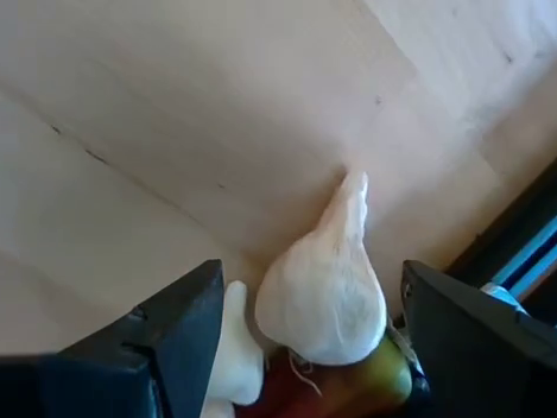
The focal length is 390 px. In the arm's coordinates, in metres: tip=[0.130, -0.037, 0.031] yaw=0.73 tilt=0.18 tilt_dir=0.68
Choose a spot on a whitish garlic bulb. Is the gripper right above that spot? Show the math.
Whitish garlic bulb: at (320, 304)
Spot straight below the gripper: (298, 236)
Gap right in the picture ≈ 0.004 m
Gap up in the picture ≈ -0.017 m
Picture right, in the arm's axes = (cos(yaw), sin(yaw)) = (cos(0.73), sin(0.73)) = (0.745, 0.667)
Picture up, in the arm's axes = (-sin(yaw), cos(yaw)) = (-0.667, 0.745)
Move = gap right * picture right + gap up * picture up = 0.004 * (0.745, 0.667) + (-0.017) * (-0.667, 0.745) = (0.014, -0.010) m
New position = tip + move = (0.130, -0.037) + (0.014, -0.010) = (0.144, -0.047) m
Distance to move = sqrt(0.014^2 + (-0.010)^2) = 0.017 m
Lined up (within 0.02 m)? 0.017 < 0.02, so yes
